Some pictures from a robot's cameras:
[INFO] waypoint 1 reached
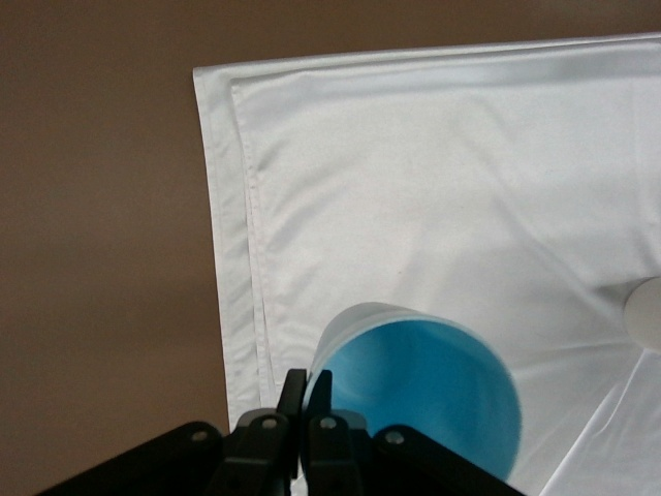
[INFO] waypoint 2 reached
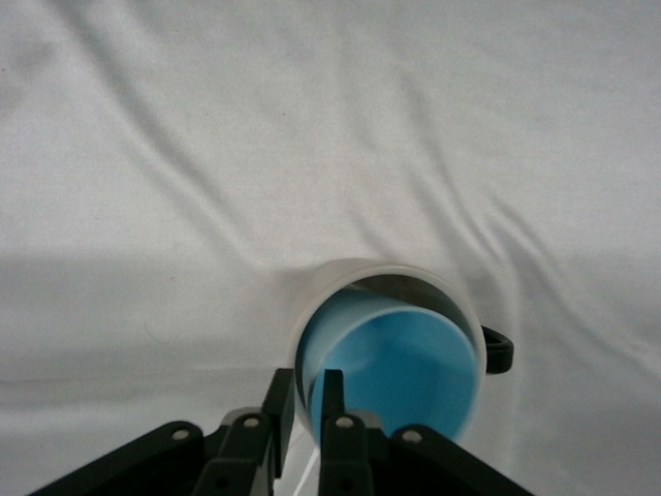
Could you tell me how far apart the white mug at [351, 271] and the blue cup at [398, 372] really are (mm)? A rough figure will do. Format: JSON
{"estimate_mm": 66}
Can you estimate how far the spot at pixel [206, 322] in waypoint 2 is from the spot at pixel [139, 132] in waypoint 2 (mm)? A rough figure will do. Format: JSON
{"estimate_mm": 125}
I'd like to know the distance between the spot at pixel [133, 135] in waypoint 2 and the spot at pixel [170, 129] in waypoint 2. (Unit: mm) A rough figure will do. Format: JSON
{"estimate_mm": 23}
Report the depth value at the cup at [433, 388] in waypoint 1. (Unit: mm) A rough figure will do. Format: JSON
{"estimate_mm": 197}
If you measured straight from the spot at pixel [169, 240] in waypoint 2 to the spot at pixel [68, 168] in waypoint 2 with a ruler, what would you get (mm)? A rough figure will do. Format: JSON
{"estimate_mm": 73}
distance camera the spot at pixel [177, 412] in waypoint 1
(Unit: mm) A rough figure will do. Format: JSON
{"estimate_mm": 494}
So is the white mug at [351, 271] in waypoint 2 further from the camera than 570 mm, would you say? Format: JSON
{"estimate": false}
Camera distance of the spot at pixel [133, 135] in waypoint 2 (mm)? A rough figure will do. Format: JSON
{"estimate_mm": 243}
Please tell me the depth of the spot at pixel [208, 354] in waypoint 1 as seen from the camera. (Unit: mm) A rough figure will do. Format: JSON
{"estimate_mm": 484}
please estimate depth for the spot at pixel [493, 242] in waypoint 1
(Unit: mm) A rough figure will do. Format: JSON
{"estimate_mm": 462}
